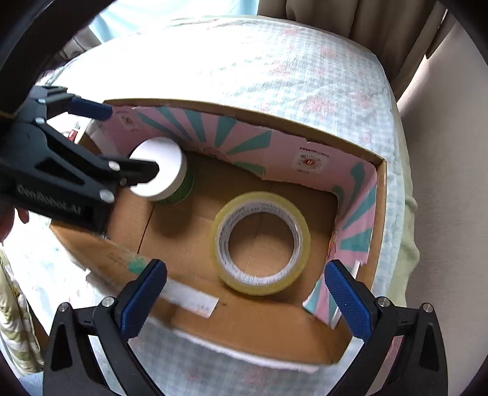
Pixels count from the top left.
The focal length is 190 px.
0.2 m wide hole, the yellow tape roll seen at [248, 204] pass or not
yep
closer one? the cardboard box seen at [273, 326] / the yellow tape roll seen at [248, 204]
cardboard box
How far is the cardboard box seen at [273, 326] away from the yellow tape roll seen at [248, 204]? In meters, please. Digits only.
0.114
